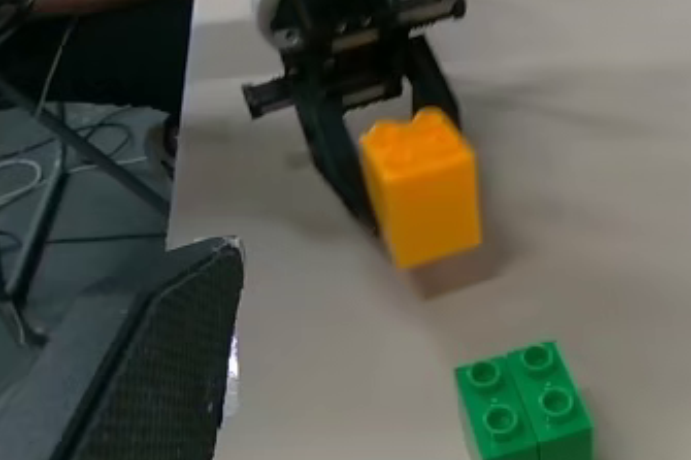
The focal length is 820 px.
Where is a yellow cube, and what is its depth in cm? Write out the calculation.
Position in the image: (419, 166)
Edges: (407, 124), (445, 257)
Apparent size = √((445 - 407)² + (257 - 124)²) = 138 px
Real size ≈ 4.6 cm
Distance = focal length · real size / apparent size = 820 · 4.6 / 138 = 27.3 cm
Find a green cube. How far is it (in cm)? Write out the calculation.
Position in the image: (496, 425)
Edges: (464, 434), (527, 416)
Apparent size = √((527 - 464)² + (434 - 416)²) = 66 px
Real size ≈ 1.7 cm
Distance = focal length · real size / apparent size = 820 · 1.7 / 66 = 21.1 cm
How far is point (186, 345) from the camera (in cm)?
8.0
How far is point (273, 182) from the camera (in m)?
0.358
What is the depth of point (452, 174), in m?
0.257
